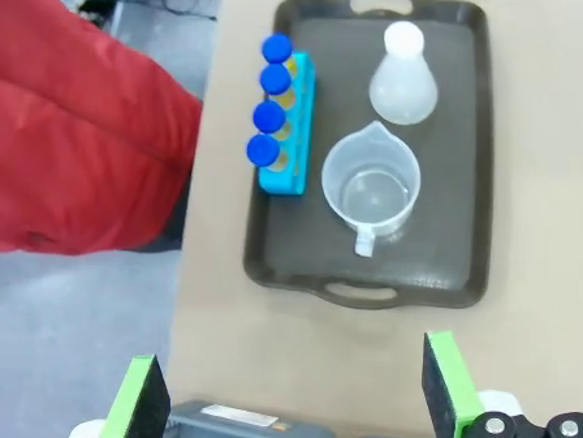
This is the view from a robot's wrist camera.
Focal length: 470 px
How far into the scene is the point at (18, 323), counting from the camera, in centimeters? About 171.0 centimeters from the camera.
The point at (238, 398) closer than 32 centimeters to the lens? No.
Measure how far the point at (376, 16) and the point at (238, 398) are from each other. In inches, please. They're about 21.2 inches apart.
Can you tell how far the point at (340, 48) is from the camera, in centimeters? Estimated at 60.7 centimeters.
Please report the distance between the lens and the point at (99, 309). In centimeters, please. Close to 163.0 centimeters.
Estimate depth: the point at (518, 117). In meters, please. It's about 0.549 meters away.
